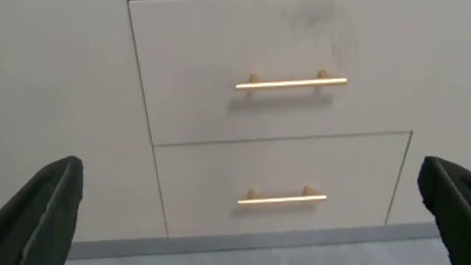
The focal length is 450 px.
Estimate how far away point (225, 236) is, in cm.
86.6
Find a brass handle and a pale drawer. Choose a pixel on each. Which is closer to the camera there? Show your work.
Brass handle: at (312, 195), depth ~ 79.7 cm
Pale drawer: at (368, 35), depth ~ 59.5 cm
Comparison: 59.5 < 79.7
Closer to the camera: pale drawer
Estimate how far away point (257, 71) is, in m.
0.62
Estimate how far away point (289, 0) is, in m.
0.56
